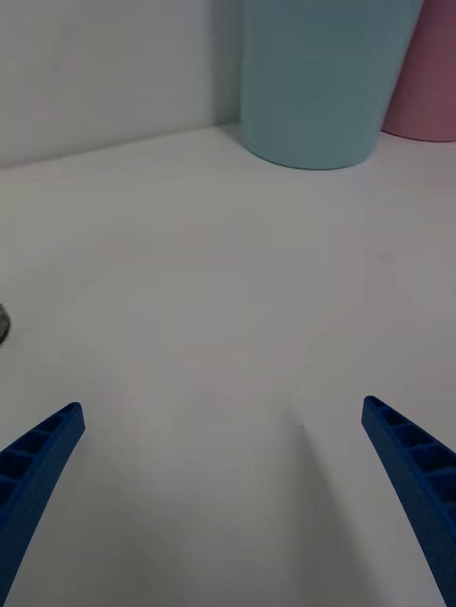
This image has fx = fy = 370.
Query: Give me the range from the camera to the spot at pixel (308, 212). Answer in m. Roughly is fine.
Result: Close to 0.31 meters.
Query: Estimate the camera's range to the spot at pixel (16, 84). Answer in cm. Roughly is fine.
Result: 33 centimeters.
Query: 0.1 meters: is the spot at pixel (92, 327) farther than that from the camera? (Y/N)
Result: Y
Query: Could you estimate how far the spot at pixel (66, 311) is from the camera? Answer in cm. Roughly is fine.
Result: The camera is 23 centimeters from the spot at pixel (66, 311).
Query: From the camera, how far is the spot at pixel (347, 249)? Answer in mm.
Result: That's 273 millimeters.
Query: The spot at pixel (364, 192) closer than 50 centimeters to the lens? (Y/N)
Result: Y
